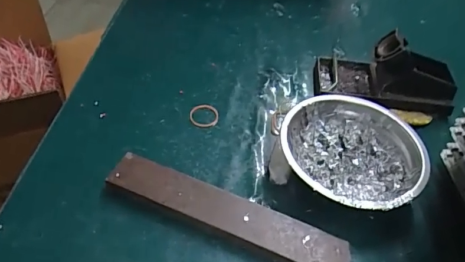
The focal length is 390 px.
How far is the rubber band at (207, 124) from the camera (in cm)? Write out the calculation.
Edges: (189, 116), (219, 116)
Real size ≈ 3.1 cm
Size in the image = 219 − 189 = 30 px
Depth = focal length × real size ÷ size in the image = 390 × 3.1 ÷ 30 = 40.3 cm
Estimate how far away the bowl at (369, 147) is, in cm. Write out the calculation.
Edges: (282, 152), (427, 152)
Real size ≈ 13.0 cm
Size in the image = 427 − 282 = 145 px
Depth = focal length × real size ÷ size in the image = 390 × 13.0 ÷ 145 = 35.0 cm
